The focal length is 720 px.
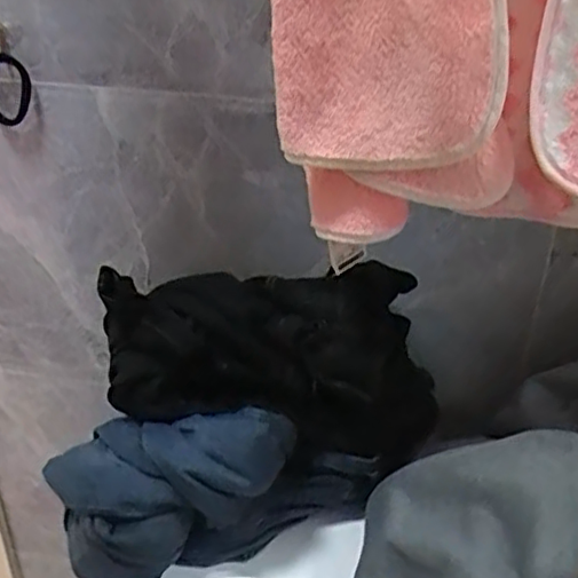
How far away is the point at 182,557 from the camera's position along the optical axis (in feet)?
1.767

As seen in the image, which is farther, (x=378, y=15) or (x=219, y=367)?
(x=219, y=367)

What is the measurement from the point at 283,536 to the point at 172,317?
20.8 centimetres

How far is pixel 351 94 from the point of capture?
37.4 centimetres

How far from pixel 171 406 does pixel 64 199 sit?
0.706ft

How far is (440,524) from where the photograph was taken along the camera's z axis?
48.5 centimetres

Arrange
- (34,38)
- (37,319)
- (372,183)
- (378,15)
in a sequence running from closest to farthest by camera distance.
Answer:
(378,15) < (372,183) < (34,38) < (37,319)

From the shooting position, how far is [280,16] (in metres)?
0.378

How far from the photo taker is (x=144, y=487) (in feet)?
1.645

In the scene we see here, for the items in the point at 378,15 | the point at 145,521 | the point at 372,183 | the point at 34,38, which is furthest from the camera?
the point at 34,38

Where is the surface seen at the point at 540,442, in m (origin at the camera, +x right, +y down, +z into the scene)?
(0.165, 0.101, 0.471)

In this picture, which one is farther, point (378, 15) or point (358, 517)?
point (358, 517)

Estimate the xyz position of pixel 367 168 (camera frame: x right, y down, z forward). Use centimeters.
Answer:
(4.2, -6.4, 38.6)

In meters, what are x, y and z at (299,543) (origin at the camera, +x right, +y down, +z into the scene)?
(0.008, 0.207, 0.583)

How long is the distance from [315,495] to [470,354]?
202 mm

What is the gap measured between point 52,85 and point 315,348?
0.294 m

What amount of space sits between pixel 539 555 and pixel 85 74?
1.540ft

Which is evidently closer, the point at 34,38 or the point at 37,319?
the point at 34,38

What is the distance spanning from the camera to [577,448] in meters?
0.456

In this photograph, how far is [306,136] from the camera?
0.399 m

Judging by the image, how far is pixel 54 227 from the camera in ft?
2.110

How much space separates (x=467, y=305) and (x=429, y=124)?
31.0 centimetres

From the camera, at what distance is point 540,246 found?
58.1 centimetres
